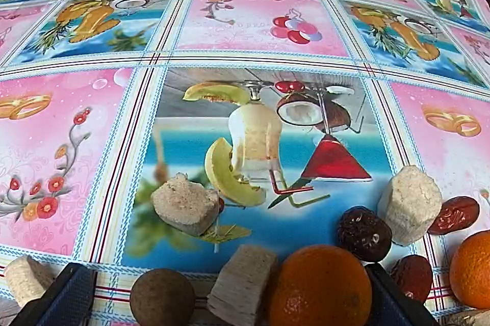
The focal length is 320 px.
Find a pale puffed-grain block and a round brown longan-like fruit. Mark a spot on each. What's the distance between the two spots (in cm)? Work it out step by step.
Pale puffed-grain block: at (242, 287), depth ≈ 9.1 cm
Round brown longan-like fruit: at (162, 302), depth ≈ 9.0 cm
Difference across the image ≈ 2.5 cm
Depth difference = 9.1 - 9.0 = 0.1 cm
Straight-line distance = sqrt(difference across the image^2 + depth difference^2) = sqrt(2.5^2 + 0.1^2) = 2.5 cm
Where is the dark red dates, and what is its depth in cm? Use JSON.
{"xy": [364, 234], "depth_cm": 11.0}
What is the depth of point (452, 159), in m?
0.150
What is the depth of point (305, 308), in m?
0.081
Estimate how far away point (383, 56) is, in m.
0.209
